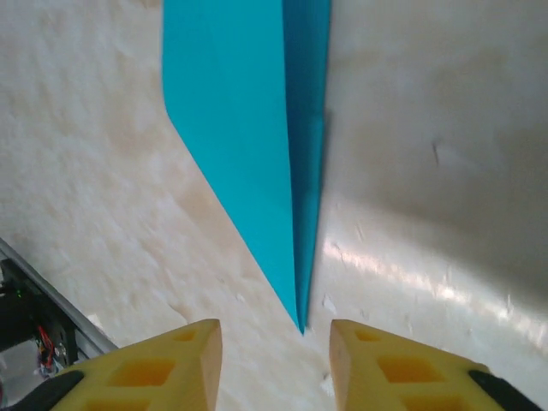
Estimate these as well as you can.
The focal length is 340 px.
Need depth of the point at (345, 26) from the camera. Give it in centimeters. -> 11.7cm
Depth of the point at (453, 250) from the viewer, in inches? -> 4.4in
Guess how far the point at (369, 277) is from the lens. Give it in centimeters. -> 13.2cm
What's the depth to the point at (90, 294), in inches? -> 12.2in
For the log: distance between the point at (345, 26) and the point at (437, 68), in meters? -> 0.035m
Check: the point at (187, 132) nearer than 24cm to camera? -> Yes
